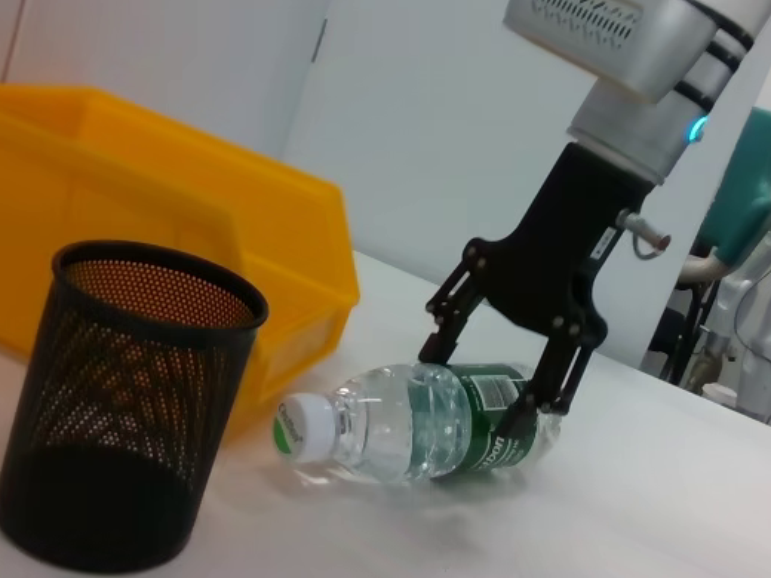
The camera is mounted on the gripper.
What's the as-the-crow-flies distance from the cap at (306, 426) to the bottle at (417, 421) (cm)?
6.2 cm
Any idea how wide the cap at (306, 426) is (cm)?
3.0 cm
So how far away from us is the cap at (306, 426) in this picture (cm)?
42.3 cm
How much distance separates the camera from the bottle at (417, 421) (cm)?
45.7 cm
